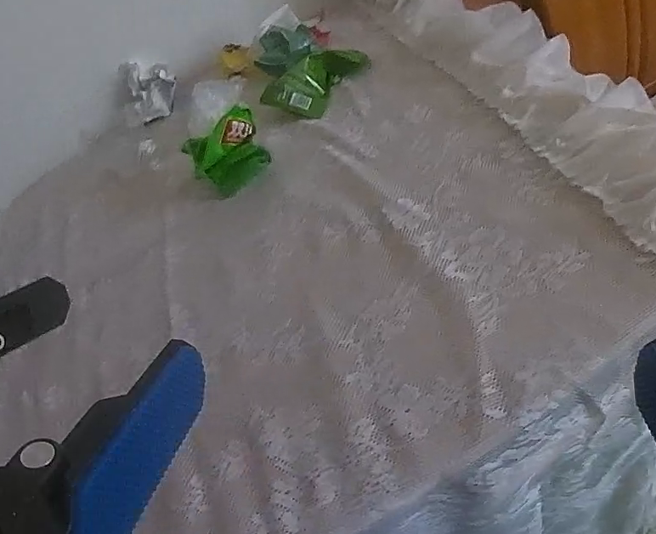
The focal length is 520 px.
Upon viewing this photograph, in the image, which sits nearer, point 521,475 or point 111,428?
point 111,428

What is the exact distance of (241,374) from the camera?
338mm

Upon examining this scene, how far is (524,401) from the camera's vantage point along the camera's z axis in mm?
257

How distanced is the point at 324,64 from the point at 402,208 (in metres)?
0.213

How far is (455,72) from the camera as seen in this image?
0.432 m

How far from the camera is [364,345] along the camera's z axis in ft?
1.035

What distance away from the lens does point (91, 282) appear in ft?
1.514

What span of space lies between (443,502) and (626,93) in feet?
0.980

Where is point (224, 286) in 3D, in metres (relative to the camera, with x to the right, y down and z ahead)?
(-0.078, 0.016, 0.391)

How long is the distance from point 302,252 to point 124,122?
41.9 centimetres

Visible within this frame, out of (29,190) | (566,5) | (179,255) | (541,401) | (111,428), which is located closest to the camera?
(111,428)

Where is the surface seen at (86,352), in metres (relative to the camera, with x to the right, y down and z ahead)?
(-0.206, 0.076, 0.409)

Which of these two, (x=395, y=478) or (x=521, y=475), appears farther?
(x=521, y=475)

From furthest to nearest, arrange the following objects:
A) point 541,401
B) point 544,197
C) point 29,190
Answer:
point 29,190
point 544,197
point 541,401

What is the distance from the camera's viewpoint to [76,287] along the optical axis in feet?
1.528

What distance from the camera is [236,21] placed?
628 mm

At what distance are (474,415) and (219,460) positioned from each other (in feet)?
0.514

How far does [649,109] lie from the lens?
1.022ft

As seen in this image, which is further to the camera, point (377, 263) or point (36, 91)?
point (36, 91)

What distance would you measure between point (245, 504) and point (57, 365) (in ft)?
0.768

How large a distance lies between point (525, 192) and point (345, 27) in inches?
14.39

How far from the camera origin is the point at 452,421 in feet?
0.876

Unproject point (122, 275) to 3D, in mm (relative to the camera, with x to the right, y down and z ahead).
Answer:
(-186, 11, 449)
